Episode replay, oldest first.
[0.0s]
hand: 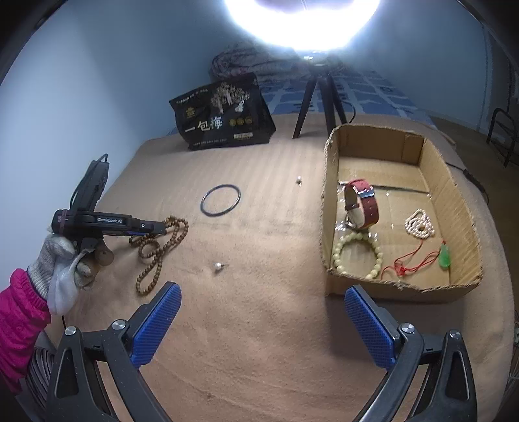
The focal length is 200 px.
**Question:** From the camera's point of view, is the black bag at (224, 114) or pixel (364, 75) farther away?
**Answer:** pixel (364, 75)

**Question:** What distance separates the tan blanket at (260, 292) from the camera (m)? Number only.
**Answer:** 0.21

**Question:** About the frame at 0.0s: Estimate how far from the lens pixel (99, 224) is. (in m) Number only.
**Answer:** 0.19

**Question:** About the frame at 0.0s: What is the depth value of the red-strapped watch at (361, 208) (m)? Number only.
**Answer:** 0.19

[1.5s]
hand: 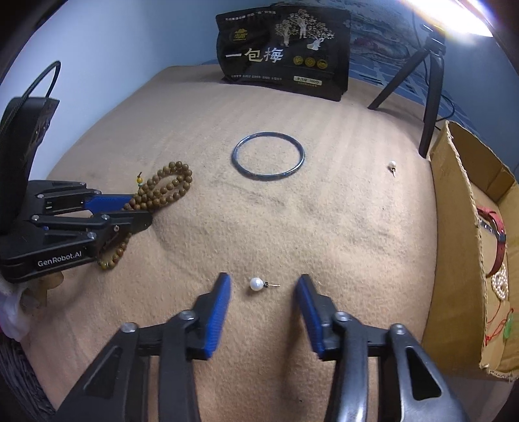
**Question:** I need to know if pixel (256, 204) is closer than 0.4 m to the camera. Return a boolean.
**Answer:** true

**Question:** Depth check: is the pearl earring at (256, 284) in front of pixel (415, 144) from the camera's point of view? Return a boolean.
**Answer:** true

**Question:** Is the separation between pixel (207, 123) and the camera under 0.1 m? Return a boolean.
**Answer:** false

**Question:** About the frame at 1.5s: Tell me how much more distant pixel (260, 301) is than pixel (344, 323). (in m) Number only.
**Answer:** 0.05

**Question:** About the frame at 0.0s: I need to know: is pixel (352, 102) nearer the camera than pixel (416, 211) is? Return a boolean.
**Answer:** false

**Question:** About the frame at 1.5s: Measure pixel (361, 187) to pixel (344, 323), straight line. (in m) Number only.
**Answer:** 0.13

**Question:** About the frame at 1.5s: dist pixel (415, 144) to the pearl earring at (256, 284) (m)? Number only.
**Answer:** 0.28

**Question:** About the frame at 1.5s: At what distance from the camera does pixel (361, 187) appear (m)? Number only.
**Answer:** 0.16

